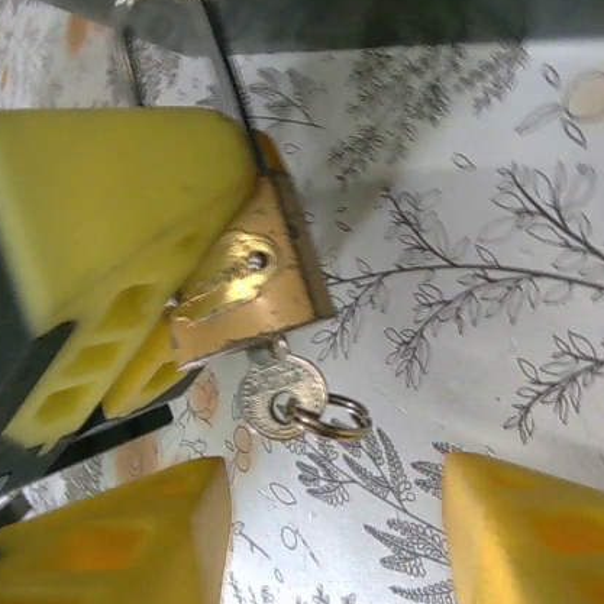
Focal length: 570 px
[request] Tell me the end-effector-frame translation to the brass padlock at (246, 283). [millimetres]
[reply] left 14; up 32; forward 10
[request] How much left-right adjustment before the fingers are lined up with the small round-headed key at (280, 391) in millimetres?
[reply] left 10
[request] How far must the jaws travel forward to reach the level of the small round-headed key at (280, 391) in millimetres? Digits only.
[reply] 8
